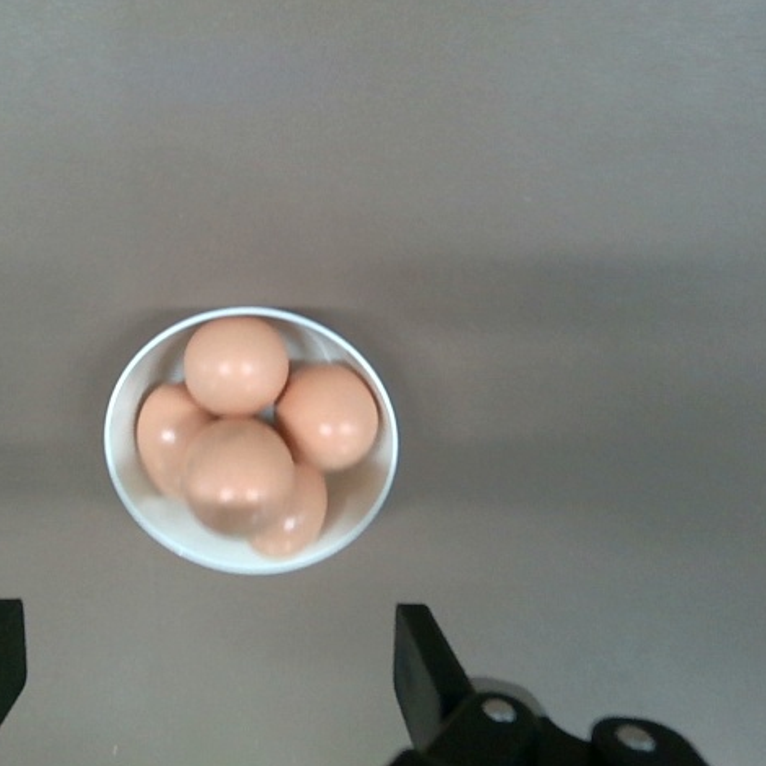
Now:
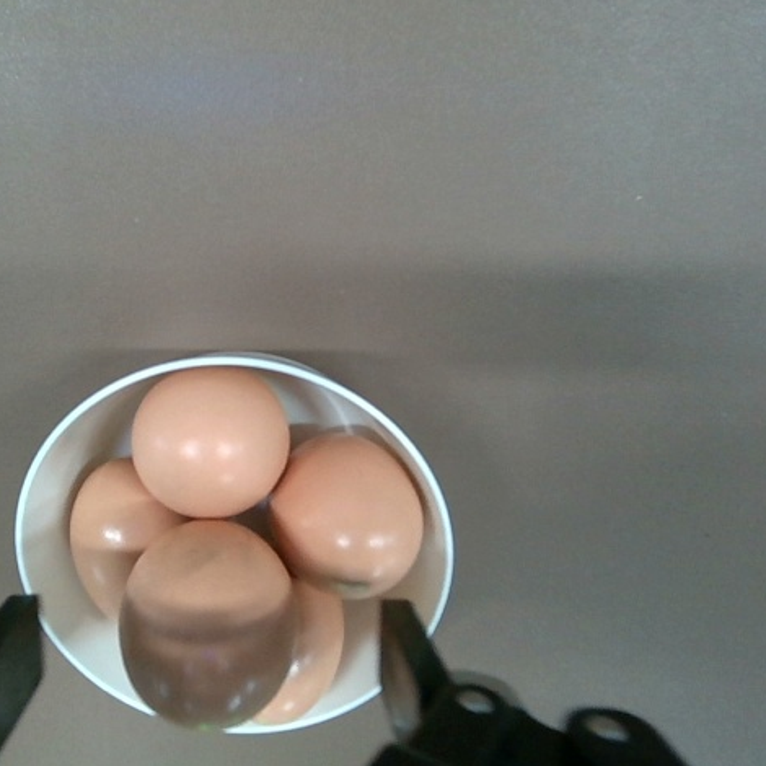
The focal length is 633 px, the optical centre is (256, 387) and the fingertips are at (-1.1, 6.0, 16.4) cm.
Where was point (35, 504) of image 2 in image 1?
[116, 411]
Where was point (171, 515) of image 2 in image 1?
[210, 417]
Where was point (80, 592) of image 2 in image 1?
[144, 476]
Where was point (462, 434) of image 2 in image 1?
[410, 367]
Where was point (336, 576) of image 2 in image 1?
[320, 453]
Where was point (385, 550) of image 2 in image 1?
[353, 437]
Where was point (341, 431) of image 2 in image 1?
[324, 362]
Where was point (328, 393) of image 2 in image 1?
[316, 335]
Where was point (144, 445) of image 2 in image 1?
[191, 368]
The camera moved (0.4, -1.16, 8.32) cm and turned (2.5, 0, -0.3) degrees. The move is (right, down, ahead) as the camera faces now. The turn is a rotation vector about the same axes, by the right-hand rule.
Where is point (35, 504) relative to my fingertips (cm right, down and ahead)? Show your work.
Match in image 1: (116, 411)
Lens distortion: small
Without the rotation = (116, 411) rotated by (-2.5, 0, 0.3) degrees = (115, 438)
Parallax in x = 115 - 35 = 80 px
Pixels from centre = 115 - 256 = -141 px
Depth = (focal length * move right - pixels from centre * move ahead) / parallax = (633 * 0.4 - (-141) * 8.32) / 80 = (253.2 - (-1173.12)) / 80 = 1426.32 / 80 = 17.8 cm
Right of the camera = (x - centre x) * depth / focal length = (35 - 256) * 17.8 / 633 = -6.2 cm
Down from the camera = (y - centre y) * depth / focal length = (504 - 387) * 17.8 / 633 = 3.3 cm
Offset = (right, down, depth) - fingertips = (-6.2, 3.3, 17.8) - (-1.1, 6.0, 16.4) = (-5.1, -2.7, 1.4) cm
Between the fingers? no
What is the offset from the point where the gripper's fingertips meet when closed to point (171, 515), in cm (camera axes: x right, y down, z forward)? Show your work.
Match in image 1: (210, 417)
Lens distortion: small
Without the rotation = (210, 417) rotated by (-2.5, 0, 0.3) degrees = (210, 445)
Parallax in y = 445 - 515 = -70 px
Pixels from centre = 445 - 387 = 58 px
Depth = (focal length * move down - pixels from centre * move ahead) / parallax = (633 * (-1.16) - 58 * 8.32) / (-70) = (-734.28 - 482.56) / (-70) = -1216.84 / (-70) = 17.4 cm
Right of the camera = (x - centre x) * depth / focal length = (171 - 256) * 17.4 / 633 = -2.3 cm
Down from the camera = (y - centre y) * depth / focal length = (515 - 387) * 17.4 / 633 = 3.5 cm
Offset = (right, down, depth) - fingertips = (-2.3, 3.5, 17.4) - (-1.1, 6.0, 16.4) = (-1.2, -2.5, 1.0) cm
Between the fingers? no
